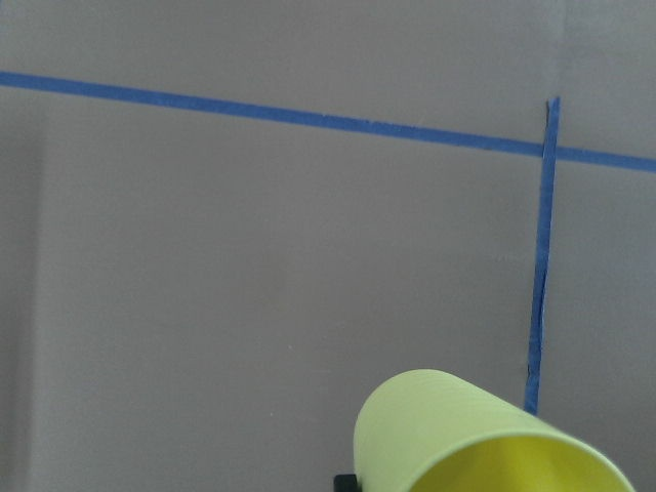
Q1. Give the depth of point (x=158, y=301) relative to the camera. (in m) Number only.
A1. 0.319

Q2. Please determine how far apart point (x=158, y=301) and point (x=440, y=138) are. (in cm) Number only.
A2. 22.6

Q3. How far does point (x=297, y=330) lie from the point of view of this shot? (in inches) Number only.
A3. 12.8

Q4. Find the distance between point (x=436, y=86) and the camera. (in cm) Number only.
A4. 34.3

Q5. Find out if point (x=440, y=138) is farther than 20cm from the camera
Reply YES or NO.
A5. YES

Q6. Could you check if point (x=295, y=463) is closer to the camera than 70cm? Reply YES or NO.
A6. YES

